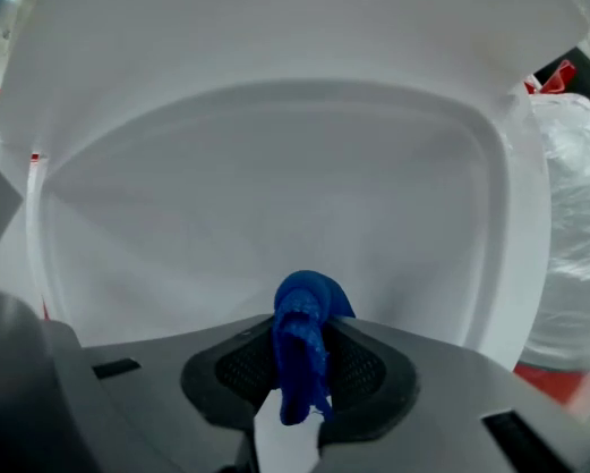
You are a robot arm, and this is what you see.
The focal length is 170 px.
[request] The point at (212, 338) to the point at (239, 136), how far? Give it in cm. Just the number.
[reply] 20.1
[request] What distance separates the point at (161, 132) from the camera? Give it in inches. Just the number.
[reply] 7.7
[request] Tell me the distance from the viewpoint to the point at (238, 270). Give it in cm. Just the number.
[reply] 20.0
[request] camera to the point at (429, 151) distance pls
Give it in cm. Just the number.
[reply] 15.3
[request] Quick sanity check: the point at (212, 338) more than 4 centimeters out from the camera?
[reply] Yes.
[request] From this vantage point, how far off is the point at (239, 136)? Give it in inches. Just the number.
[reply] 7.2
